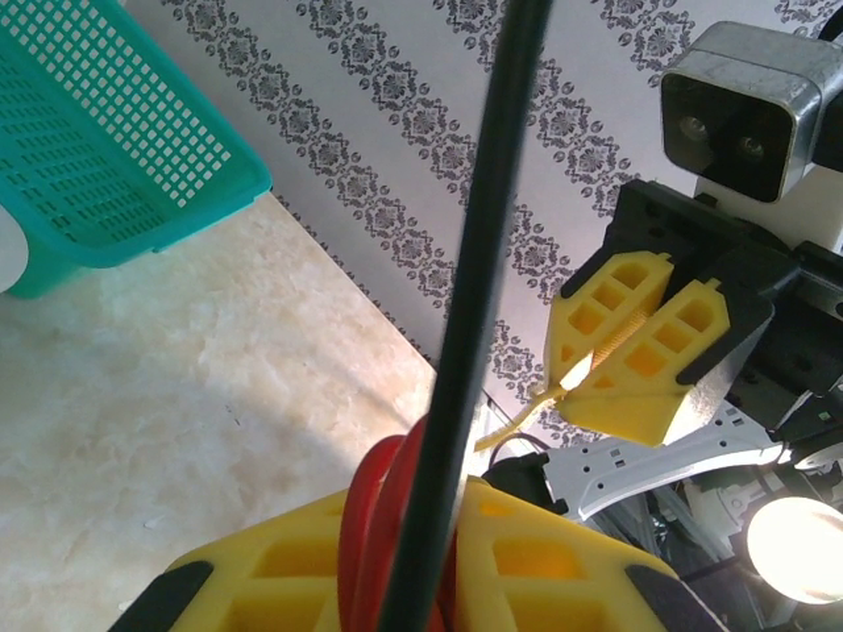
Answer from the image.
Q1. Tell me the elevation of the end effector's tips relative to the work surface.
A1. 30.0 cm

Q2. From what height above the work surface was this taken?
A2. 36.0 cm

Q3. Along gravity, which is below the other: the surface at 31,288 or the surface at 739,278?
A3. The surface at 31,288

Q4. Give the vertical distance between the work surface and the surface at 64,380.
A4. 0.0 cm

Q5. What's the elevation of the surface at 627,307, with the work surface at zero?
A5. 33.5 cm

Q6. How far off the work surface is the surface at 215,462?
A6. 0.0 cm

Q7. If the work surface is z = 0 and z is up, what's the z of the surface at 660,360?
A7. 33.6 cm

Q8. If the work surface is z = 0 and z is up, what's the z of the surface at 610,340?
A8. 32.5 cm

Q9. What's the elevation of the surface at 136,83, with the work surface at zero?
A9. 7.1 cm

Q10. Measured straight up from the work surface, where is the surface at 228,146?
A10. 9.6 cm

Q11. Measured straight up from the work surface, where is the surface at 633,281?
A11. 34.1 cm

